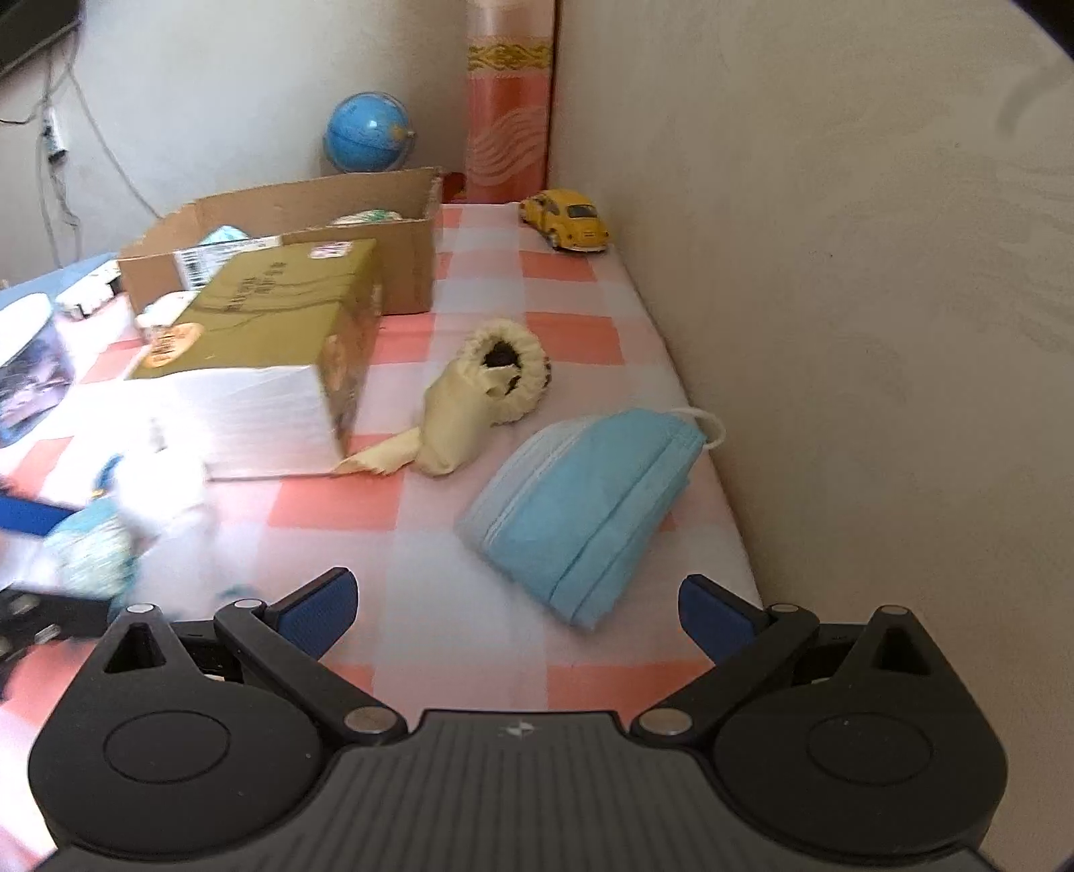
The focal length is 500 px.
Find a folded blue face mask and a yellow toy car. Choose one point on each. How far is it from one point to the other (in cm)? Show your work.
Folded blue face mask: pixel (590, 504), depth ~ 16.3 cm
Yellow toy car: pixel (566, 217), depth ~ 38.2 cm
Offset in the image plane ~ 21.6 cm
Depth offset = 38.2 - 16.3 = 21.9 cm
Distance = sqrt(offset in the image plane**2 + depth offset**2) = sqrt(21.6**2 + 21.9**2) = 30.8 cm
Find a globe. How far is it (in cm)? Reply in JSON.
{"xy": [368, 131], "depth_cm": 88.2}
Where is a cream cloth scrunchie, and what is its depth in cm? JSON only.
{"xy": [484, 396], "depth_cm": 19.4}
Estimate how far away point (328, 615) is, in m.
0.11
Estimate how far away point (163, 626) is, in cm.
7.0
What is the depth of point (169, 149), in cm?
94.0
